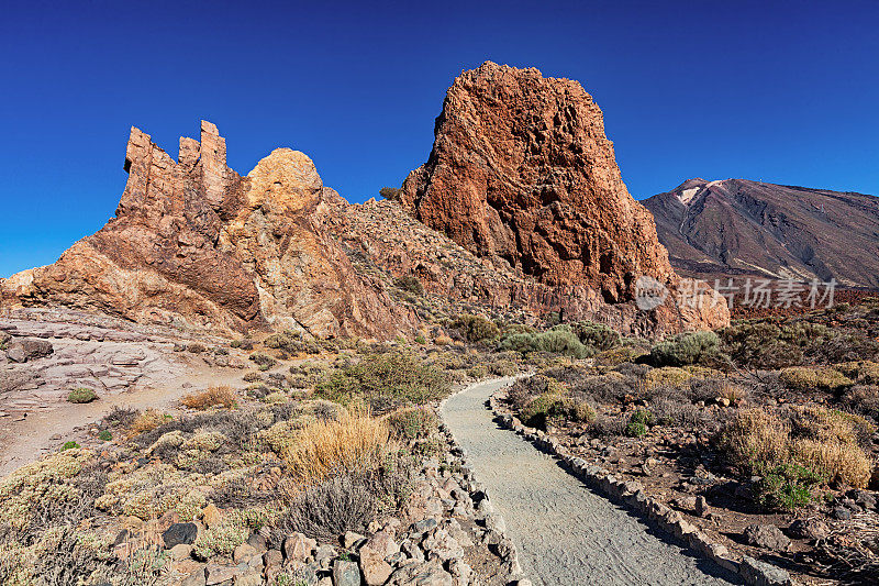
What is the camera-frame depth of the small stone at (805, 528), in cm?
360.7
